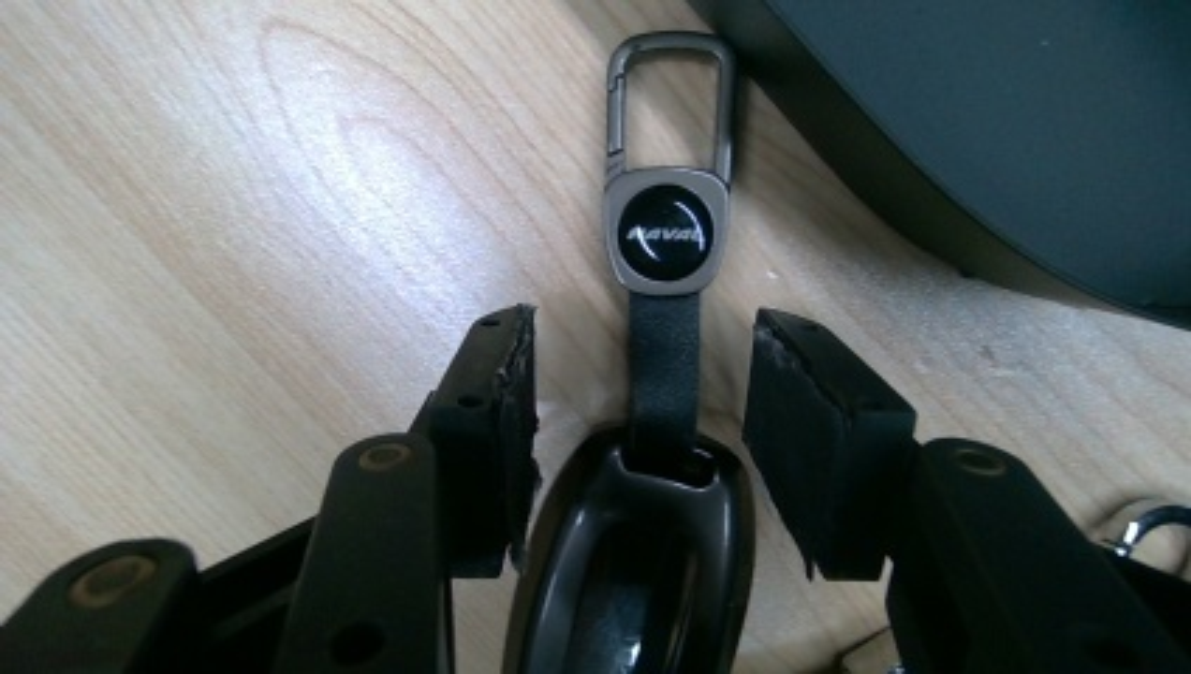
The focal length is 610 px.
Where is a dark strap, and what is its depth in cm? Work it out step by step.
Pixel: (664, 315)
Edges: (664, 299), (664, 470)
Size in the image = 470 − 299 = 171 px
Real size ≈ 2.5 cm
Distance from the camera = focal length × real size ÷ size in the image = 610 × 2.5 ÷ 171 = 8.9 cm
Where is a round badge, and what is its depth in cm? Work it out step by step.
Pixel: (664, 234)
Edges: (619, 233), (712, 233)
Size in the image = 712 − 619 = 93 px
Real size ≈ 1.4 cm
Distance from the camera = focal length × real size ÷ size in the image = 610 × 1.4 ÷ 93 = 9.2 cm
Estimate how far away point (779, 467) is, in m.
0.085
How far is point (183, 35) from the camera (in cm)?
10.8
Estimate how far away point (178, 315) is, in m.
0.119
